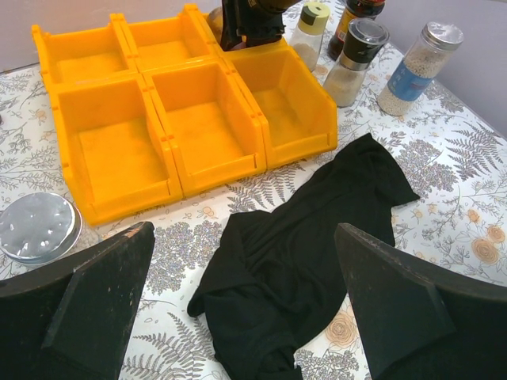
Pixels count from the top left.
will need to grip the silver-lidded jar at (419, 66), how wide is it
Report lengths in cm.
5.7 cm
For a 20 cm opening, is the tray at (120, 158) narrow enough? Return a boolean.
false
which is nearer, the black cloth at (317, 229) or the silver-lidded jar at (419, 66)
the black cloth
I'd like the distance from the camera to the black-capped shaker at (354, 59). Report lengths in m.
0.477 m
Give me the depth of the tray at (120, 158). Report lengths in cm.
44.4 cm
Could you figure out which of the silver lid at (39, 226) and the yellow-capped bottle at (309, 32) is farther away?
the yellow-capped bottle
